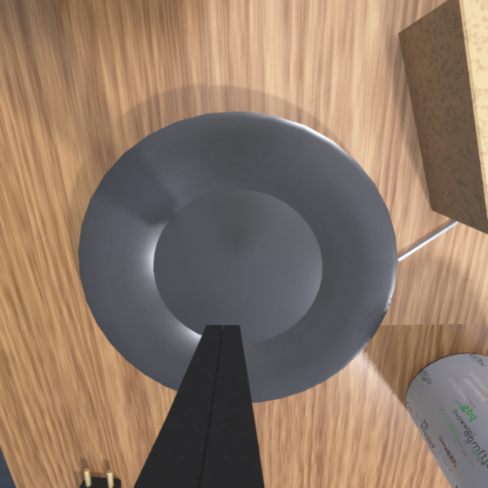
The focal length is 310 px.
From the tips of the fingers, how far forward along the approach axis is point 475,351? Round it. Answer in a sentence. Along the tool axis, point 475,351 sits beyond the tool tip by 6 cm.
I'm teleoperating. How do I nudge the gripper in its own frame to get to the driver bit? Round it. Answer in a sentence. Relative to the gripper's fingertips, the driver bit is positioned 12 cm to the right, 3 cm up and 6 cm forward.
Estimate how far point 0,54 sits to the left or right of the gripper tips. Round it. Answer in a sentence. Relative to the jaws, the side-to-side position of point 0,54 is 12 cm to the left.
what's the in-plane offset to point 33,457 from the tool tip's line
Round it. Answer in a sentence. The gripper is lined up with point 33,457 once it moves 17 cm to the left and 17 cm down.
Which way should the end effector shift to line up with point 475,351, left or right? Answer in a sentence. The lateral correction needed for point 475,351 is to the right.
